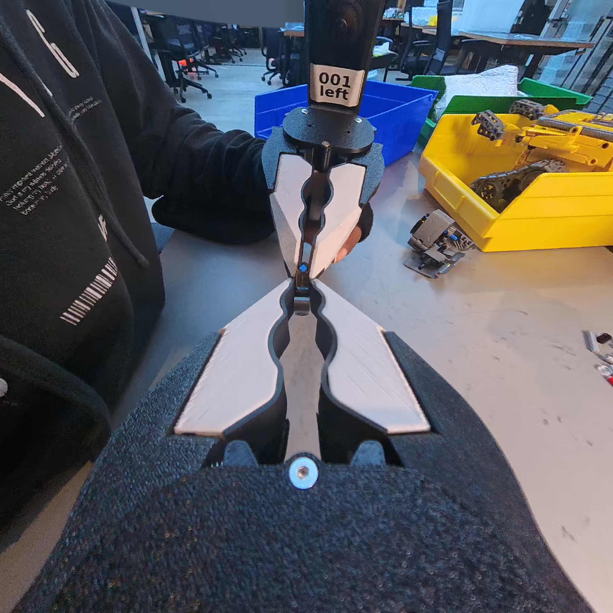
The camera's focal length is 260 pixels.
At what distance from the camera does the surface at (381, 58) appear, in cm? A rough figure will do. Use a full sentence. The estimated depth of the surface at (381, 58) from the camera is 175cm.
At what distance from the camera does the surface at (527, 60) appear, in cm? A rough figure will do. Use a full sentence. The estimated depth of the surface at (527, 60) from the camera is 294cm.
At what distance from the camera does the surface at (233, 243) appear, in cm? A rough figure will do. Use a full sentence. The estimated depth of the surface at (233, 243) from the camera is 33cm.
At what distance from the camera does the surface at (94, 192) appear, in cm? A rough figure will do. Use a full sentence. The estimated depth of the surface at (94, 192) from the camera is 18cm.
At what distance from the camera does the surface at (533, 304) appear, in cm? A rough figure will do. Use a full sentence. The estimated depth of the surface at (533, 304) from the camera is 27cm.
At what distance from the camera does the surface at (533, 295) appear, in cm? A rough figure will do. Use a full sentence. The estimated depth of the surface at (533, 295) from the camera is 28cm.
